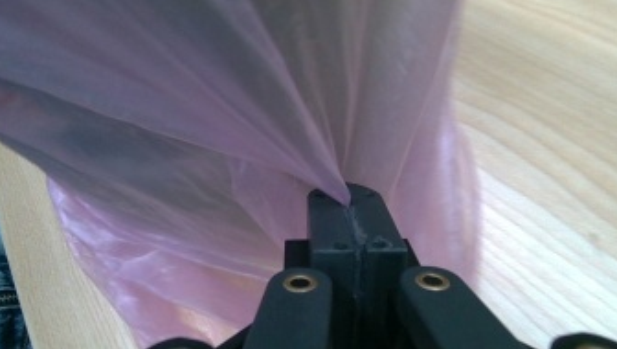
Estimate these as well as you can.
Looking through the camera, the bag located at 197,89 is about 4 inches away.
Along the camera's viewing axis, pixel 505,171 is 8 inches out.
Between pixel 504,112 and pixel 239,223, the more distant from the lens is pixel 504,112.
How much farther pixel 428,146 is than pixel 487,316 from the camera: 6 inches.
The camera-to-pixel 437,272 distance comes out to 3 inches.
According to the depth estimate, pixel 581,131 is 8 inches from the camera.
